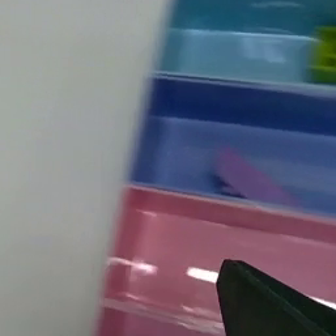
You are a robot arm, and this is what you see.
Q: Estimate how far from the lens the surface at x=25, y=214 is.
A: 405 millimetres.
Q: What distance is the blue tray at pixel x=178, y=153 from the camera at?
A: 396 millimetres.
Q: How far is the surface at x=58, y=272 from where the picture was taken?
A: 388 millimetres.
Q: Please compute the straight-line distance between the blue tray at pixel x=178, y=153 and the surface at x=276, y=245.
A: 97 millimetres.
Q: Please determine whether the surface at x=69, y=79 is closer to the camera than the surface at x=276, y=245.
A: No.
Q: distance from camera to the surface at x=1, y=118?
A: 433 millimetres.
